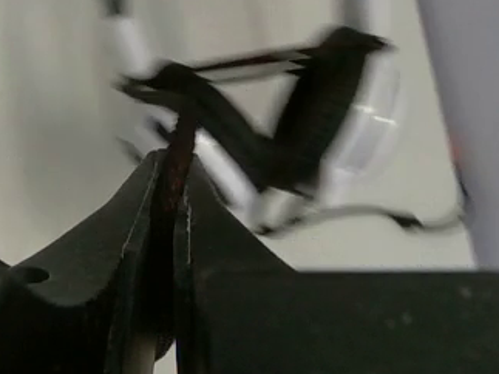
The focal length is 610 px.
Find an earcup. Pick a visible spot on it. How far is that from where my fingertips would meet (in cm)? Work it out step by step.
Where the fingertips would meet: pixel (170, 167), depth: about 14.9 cm
Earcup: pixel (322, 98), depth: about 33.0 cm
Forward = object depth - fingertip depth = 33.0 - 14.9 = 18.1 cm
Right of the fingertips: about 7.5 cm
Down from the fingertips: about -1.8 cm
Straight-line distance = sqrt(forward^2 + right^2 + down^2) = sqrt(18.1^2 + 7.5^2 + (-1.8)^2) = 19.7 cm
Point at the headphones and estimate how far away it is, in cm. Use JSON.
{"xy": [336, 130], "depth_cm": 32.0}
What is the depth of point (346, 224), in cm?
58.8
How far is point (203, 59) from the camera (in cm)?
55.5
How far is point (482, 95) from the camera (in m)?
0.669
